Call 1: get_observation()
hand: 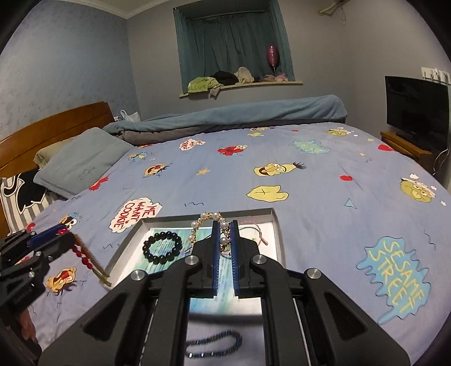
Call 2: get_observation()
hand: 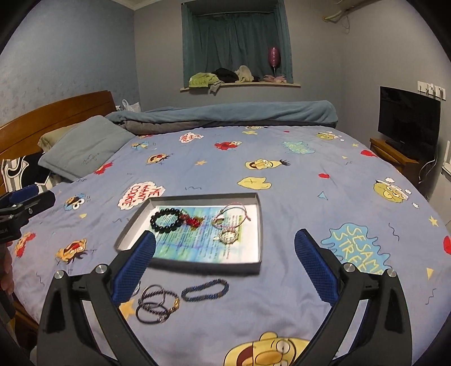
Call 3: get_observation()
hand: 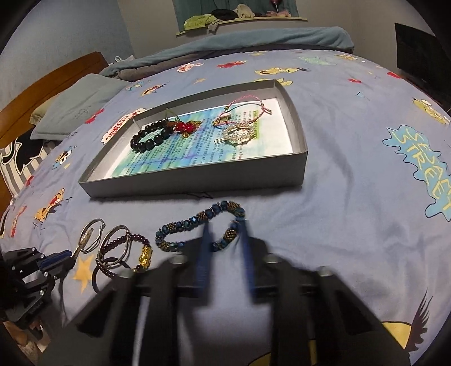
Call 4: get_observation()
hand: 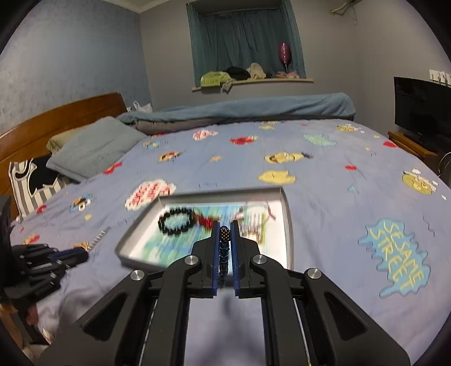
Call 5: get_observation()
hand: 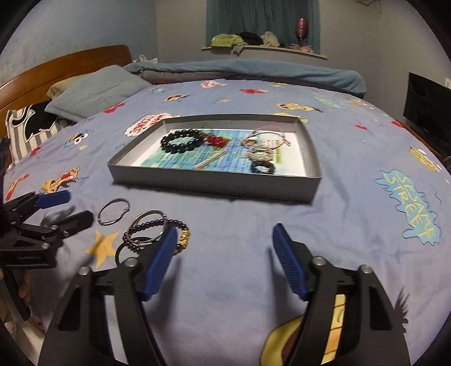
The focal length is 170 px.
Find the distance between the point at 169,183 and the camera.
about 0.208 meters
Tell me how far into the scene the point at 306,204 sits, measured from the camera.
about 0.176 meters
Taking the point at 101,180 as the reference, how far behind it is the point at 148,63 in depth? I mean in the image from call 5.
about 0.805 meters
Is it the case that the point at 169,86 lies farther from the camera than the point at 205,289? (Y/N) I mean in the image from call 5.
Y
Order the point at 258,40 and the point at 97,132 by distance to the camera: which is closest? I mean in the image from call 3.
the point at 97,132
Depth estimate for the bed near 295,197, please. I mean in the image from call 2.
about 0.417 meters
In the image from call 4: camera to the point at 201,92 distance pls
about 2.093 meters
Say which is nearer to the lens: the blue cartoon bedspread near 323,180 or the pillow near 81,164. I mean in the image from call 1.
the blue cartoon bedspread
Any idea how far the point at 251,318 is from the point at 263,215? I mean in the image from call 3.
about 0.074 meters
